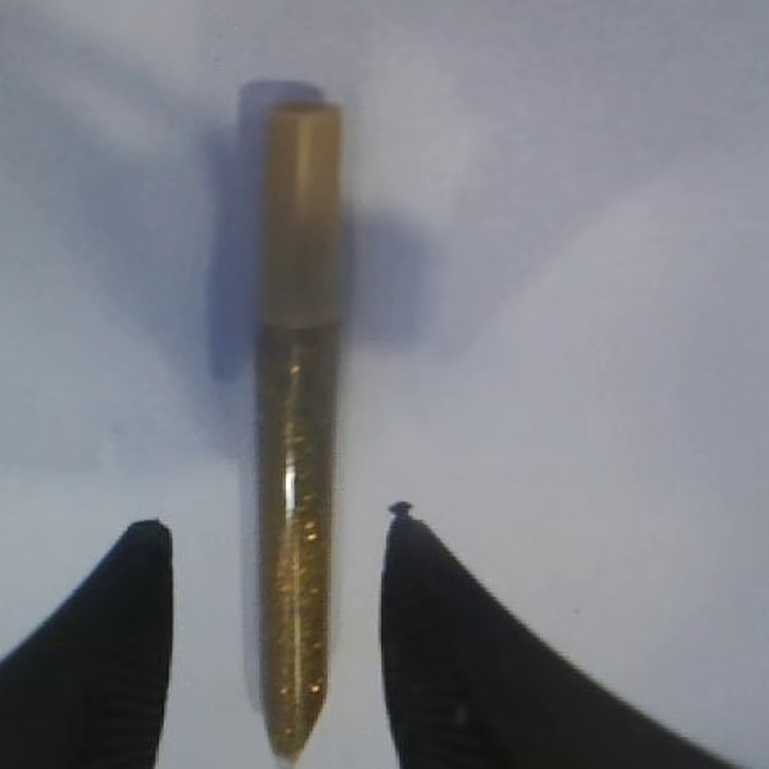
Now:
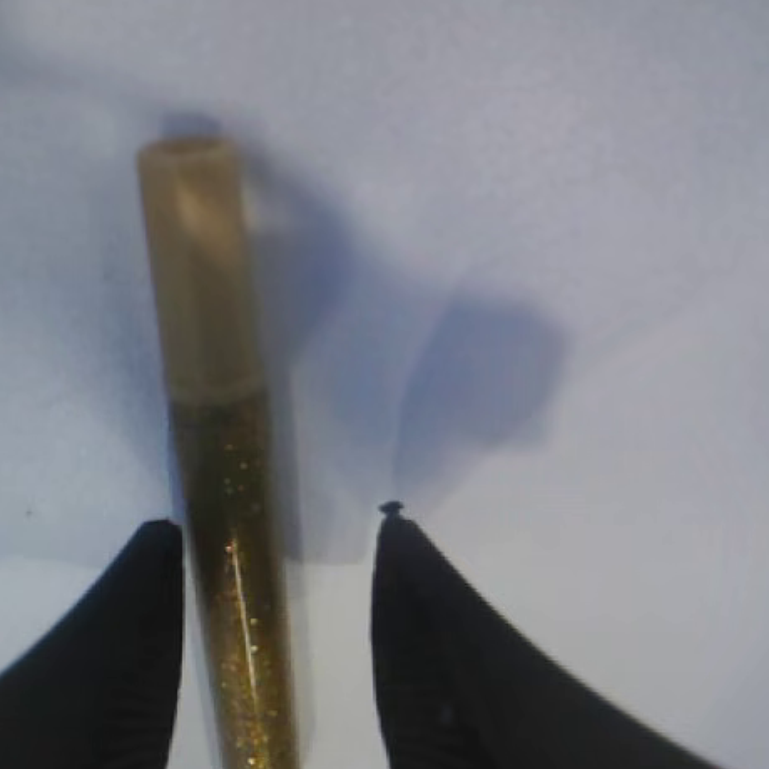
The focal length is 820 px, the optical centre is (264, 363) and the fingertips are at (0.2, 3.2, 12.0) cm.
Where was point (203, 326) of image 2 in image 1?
[297, 264]
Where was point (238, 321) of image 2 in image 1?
[325, 261]
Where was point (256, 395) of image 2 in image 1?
[332, 323]
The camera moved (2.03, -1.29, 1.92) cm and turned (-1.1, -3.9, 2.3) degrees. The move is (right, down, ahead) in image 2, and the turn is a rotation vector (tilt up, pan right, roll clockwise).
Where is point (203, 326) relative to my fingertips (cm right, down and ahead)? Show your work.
In image 1: (297, 264)
Lens distortion: small
With the camera's turn undone = (297, 264) rotated by (1.1, 3.9, -2.3) degrees = (349, 245)
Parallax in x = 349 - 203 = 146 px
Pixels from centre = 349 - 264 = 85 px
Depth = (focal length * move right - pixels from centre * move ahead) / parallax = (820 * 2.03 - 85 * 1.92) / 146 = (1664.6 - 163.2) / 146 = 1501.4 / 146 = 10.3 cm
Right of the camera = (x - centre x) * depth / focal length = (203 - 264) * 10.3 / 820 = -0.8 cm
Down from the camera = (y - centre y) * depth / focal length = (326 - 363) * 10.3 / 820 = -0.5 cm
Offset = (right, down, depth) - fingertips = (-0.8, -0.5, 10.3) - (0.2, 3.2, 12.0) = (-1.0, -3.7, -1.7) cm
Would closing now pinch that exact spot? no
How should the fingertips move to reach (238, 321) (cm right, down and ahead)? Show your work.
In image 1: (325, 261)
Lens distortion: small
With the camera's turn undone = (325, 261) rotated by (1.1, 3.9, -2.3) degrees = (377, 241)
Parallax in x = 377 - 238 = 139 px
Pixels from centre = 377 - 264 = 113 px
Depth = (focal length * move right - pixels from centre * move ahead) / parallax = (820 * 2.03 - 113 * 1.92) / 139 = (1664.6 - 216.96) / 139 = 1447.64 / 139 = 10.4 cm
Right of the camera = (x - centre x) * depth / focal length = (238 - 264) * 10.4 / 820 = -0.3 cm
Down from the camera = (y - centre y) * depth / focal length = (321 - 363) * 10.4 / 820 = -0.5 cm
Offset = (right, down, depth) - fingertips = (-0.3, -0.5, 10.4) - (0.2, 3.2, 12.0) = (-0.5, -3.7, -1.6) cm
Would closing now pinch that exact spot? no
